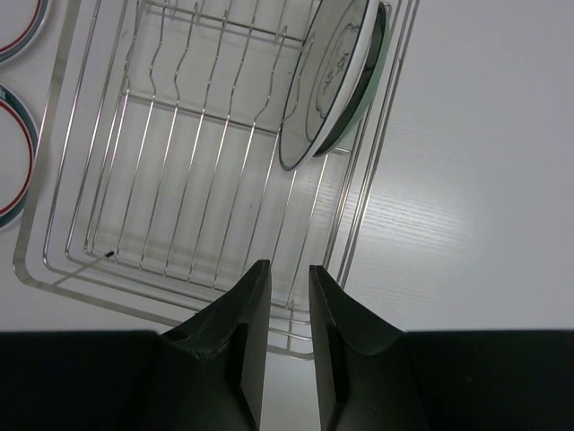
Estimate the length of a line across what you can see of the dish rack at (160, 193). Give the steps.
Real size ≈ 40.9 cm
Edges: (48, 101), (371, 182)
Size in the image = √((371 - 48)² + (182 - 101)²) = 333 px
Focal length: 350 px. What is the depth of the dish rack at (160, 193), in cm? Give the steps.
Depth = focal length · real size / size in the image = 350 · 40.9 / 333 = 43.0 cm
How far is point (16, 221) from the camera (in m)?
0.436
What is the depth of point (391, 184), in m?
0.425
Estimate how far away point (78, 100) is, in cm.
42.9
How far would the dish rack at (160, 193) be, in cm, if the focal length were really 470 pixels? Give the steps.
Depth = focal length · real size / size in the image = 470 · 40.9 / 333 = 57.7 cm
